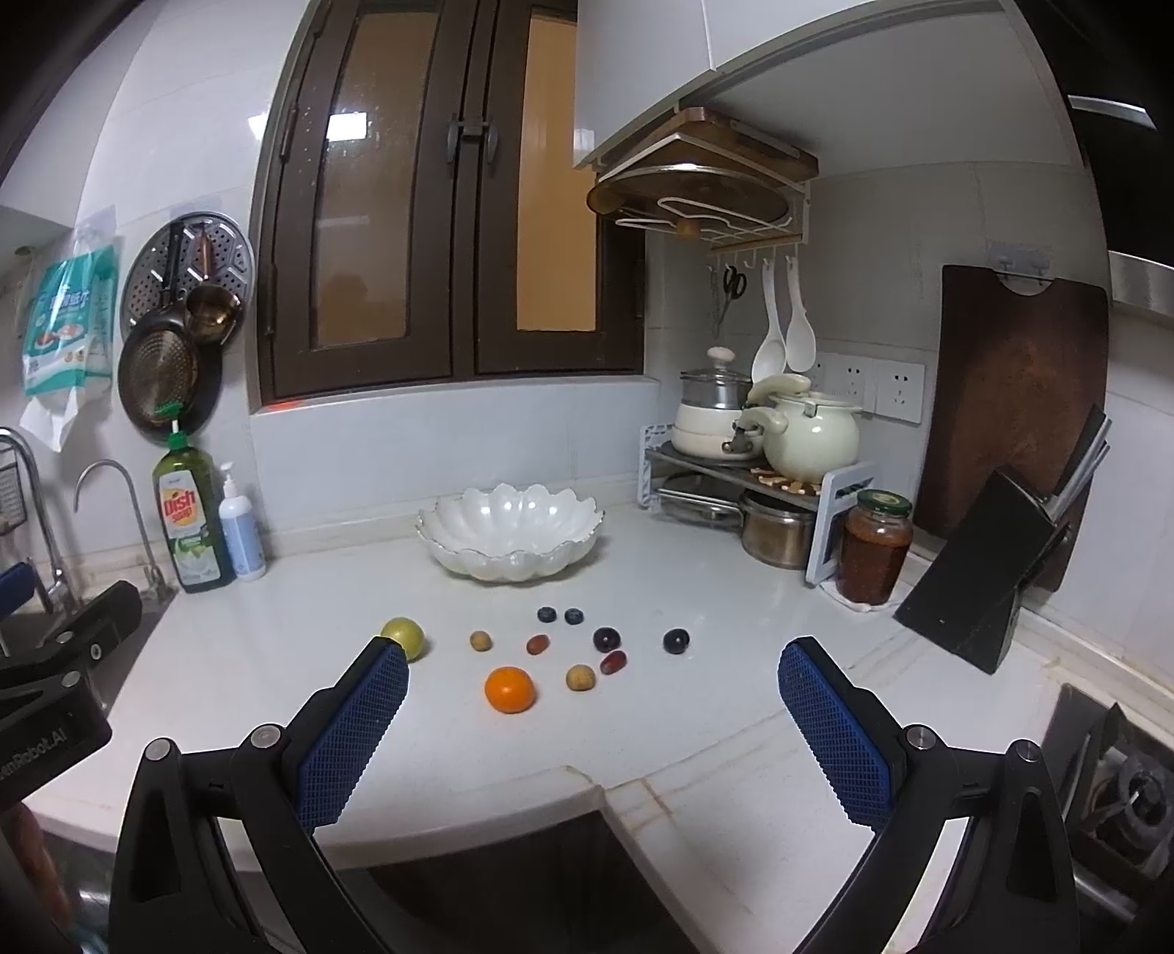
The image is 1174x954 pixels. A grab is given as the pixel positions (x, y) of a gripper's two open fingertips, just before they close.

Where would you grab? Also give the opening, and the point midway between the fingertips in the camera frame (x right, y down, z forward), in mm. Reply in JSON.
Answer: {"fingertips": [[476, 702], [546, 695]], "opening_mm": 66, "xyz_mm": [-76, 181, 388]}

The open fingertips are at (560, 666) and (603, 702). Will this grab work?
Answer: Yes

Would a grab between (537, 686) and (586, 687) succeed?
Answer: No

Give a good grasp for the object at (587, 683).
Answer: [[556, 684], [605, 683]]

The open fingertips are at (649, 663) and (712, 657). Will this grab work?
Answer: No

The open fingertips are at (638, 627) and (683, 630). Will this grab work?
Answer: No

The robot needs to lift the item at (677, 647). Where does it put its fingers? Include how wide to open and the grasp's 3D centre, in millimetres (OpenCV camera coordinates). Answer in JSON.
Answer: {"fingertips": [[645, 649], [704, 644]], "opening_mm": 69, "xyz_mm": [90, 156, 473]}

